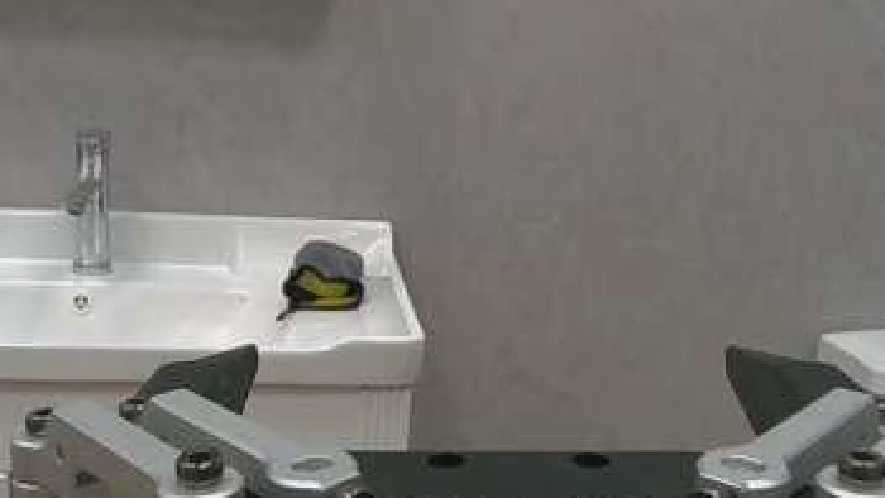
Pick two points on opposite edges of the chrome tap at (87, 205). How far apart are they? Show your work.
Physical span ≈ 19.5 cm
Endpoints: (87, 130), (87, 274)
Apparent span = 274 − 130 = 144 px
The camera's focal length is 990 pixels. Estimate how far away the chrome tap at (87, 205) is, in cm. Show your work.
Distance = focal length × physical span ÷ apparent span = 990 × 19.5 ÷ 144 = 134.1 cm
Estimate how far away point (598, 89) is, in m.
1.452
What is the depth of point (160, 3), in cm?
135.7
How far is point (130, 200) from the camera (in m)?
1.382
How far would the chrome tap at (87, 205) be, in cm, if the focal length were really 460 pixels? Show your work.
Distance = focal length × physical span ÷ apparent span = 460 × 19.5 ÷ 144 = 62.3 cm
